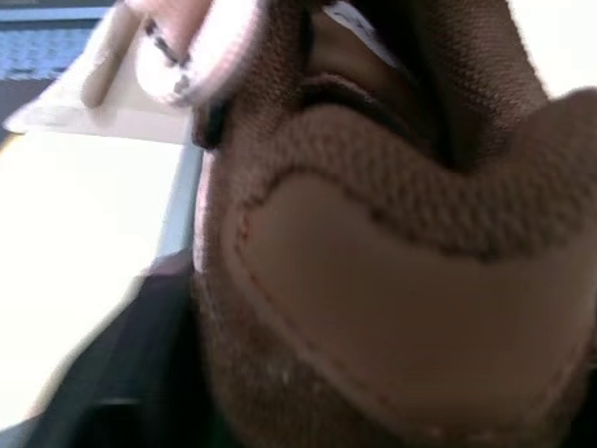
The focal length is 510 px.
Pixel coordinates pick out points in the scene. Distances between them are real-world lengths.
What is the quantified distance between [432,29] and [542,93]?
0.018 m

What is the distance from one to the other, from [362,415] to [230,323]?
0.018 metres

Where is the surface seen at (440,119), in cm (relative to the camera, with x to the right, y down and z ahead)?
(2.1, -1.6, 7.6)

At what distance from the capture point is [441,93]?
0.074 meters

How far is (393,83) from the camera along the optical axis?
7.6cm

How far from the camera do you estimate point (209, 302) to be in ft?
0.204

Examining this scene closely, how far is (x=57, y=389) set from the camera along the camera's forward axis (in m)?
0.062

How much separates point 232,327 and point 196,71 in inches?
1.20

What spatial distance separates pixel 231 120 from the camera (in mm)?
61

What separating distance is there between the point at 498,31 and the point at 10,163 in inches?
8.86

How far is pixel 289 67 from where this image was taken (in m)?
0.064

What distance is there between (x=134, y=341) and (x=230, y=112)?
0.031 meters

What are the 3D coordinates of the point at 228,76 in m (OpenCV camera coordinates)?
(-0.008, -0.017, 0.061)

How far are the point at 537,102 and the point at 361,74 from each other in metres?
0.025

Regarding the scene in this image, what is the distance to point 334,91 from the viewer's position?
72 mm

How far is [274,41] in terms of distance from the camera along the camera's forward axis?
2.44 inches

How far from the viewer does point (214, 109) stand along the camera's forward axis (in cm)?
6.3

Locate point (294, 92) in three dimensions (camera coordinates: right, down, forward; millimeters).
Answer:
(0, -16, 64)
